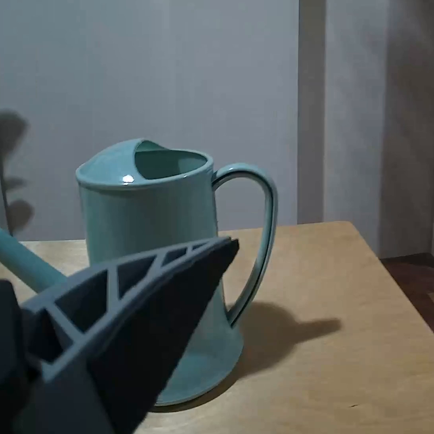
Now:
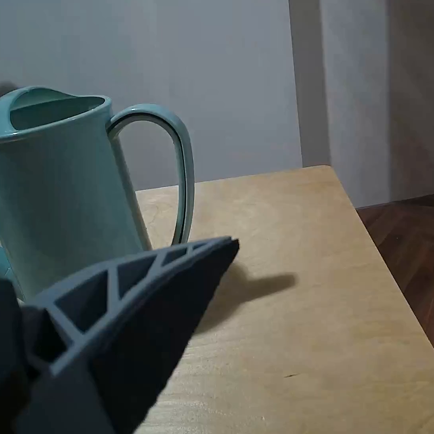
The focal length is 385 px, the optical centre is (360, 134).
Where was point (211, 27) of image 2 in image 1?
[223, 78]
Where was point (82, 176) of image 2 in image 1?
[193, 222]
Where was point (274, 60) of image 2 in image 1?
[279, 114]
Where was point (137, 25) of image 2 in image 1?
[149, 69]
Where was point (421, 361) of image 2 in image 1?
out of view
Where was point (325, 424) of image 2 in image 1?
out of view
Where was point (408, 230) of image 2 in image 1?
hidden
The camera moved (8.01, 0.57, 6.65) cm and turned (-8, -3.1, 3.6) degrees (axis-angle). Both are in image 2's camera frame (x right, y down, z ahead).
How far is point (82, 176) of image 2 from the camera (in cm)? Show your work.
Same point in image 1: (193, 222)
Lens distortion: too large to triangulate
Depth ≈ 25.2 cm
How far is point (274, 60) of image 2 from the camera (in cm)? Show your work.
Same point in image 1: (279, 114)
Lens distortion: small
Corrected for the turn = (279, 114) rotated by (8, 3.1, -3.6) degrees = (297, 64)
Disparity in x = 297 - 274 = 23 px
Pixels from centre = 297 - 360 = -63 px
Depth = (focal length · move right - pixels from centre · move ahead) / disparity = (385 · 8.01 - (-63) · 6.65) / 23 = (3083.85 - (-418.95)) / 23 = 3502.8 / 23 = 152.3 cm
